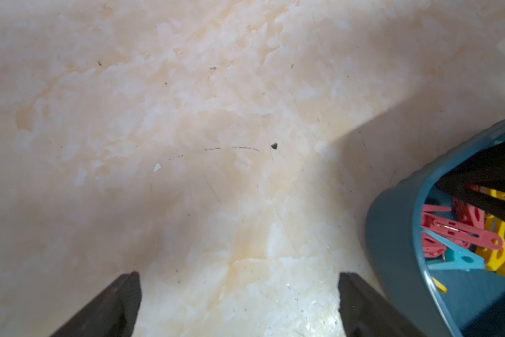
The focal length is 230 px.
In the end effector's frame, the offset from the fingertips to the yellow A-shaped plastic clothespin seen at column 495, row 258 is 21.6 centimeters to the right, 6.8 centimeters down and 7.0 centimeters forward.
